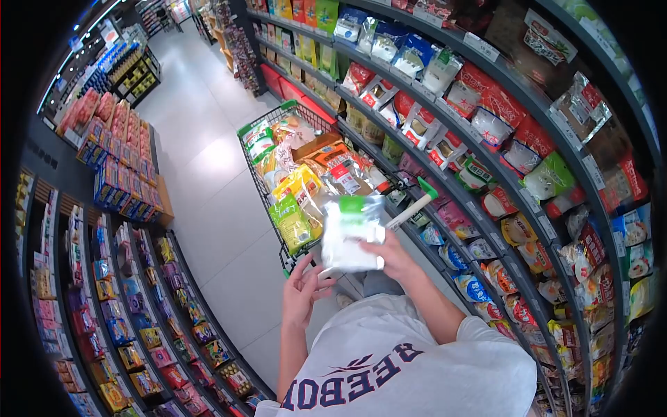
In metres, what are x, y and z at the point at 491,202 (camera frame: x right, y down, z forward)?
(0.647, -0.067, 0.752)

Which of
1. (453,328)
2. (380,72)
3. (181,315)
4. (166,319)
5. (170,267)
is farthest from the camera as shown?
(170,267)

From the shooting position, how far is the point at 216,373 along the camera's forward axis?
956mm

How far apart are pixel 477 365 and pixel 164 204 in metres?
2.330

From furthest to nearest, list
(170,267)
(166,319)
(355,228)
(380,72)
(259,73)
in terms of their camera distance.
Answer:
(259,73) → (170,267) → (166,319) → (380,72) → (355,228)

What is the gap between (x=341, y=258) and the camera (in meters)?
0.444

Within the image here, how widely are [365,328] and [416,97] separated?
0.764 m

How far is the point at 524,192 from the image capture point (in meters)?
0.500

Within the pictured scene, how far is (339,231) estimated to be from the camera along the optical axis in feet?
1.493

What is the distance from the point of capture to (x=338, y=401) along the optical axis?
21.8 cm

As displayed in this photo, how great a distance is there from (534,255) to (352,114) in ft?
4.108

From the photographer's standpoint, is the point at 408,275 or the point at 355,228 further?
the point at 355,228

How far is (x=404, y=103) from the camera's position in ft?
2.844

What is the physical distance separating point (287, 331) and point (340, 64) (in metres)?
1.266

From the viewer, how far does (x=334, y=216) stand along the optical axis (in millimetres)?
471

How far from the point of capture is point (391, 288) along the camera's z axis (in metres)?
0.631

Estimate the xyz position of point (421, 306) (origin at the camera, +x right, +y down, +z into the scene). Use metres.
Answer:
(0.168, 0.184, 0.398)

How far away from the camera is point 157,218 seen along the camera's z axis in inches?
54.89

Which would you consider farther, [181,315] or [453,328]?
[181,315]

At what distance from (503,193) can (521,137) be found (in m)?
0.290

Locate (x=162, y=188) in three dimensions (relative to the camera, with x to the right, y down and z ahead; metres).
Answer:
(-1.866, -0.303, 1.637)

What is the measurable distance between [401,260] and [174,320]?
1439mm

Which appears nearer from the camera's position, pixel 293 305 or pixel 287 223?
pixel 293 305
